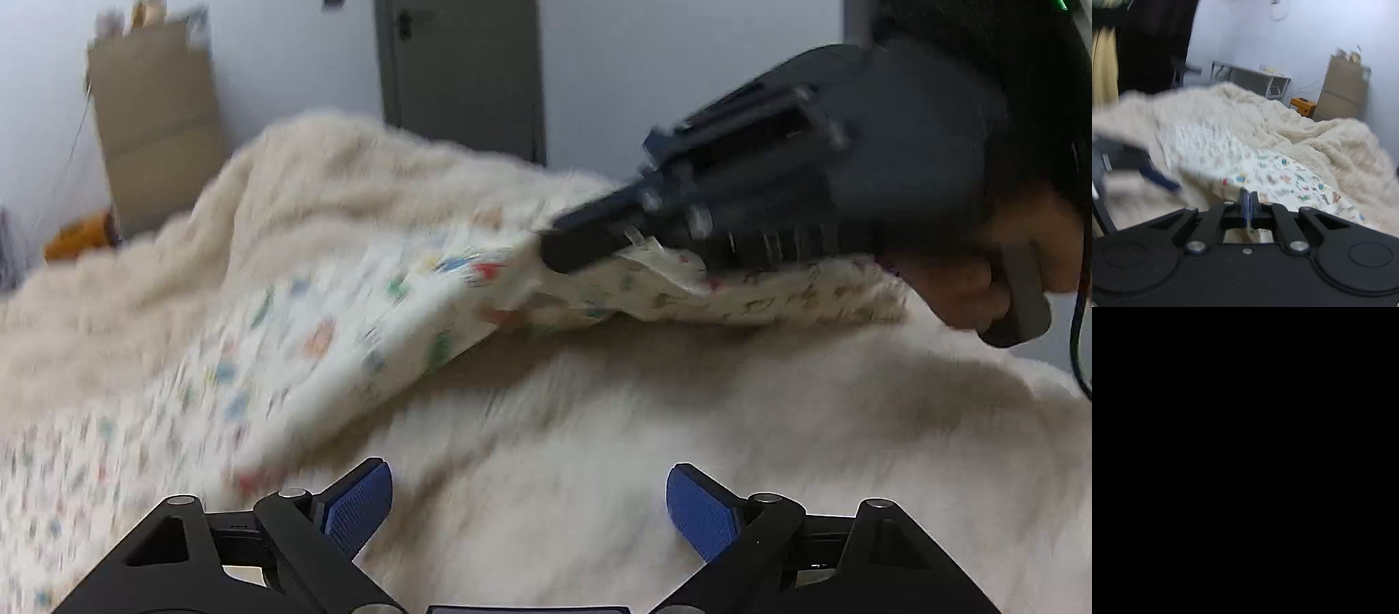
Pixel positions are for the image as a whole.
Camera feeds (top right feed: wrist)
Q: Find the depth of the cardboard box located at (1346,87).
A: 126.2 centimetres
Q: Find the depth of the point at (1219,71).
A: 216.2 centimetres
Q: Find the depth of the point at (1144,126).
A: 62.7 centimetres
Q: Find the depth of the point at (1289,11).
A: 163.9 centimetres
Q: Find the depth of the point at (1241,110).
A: 100.0 centimetres
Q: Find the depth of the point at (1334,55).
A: 122.3 centimetres
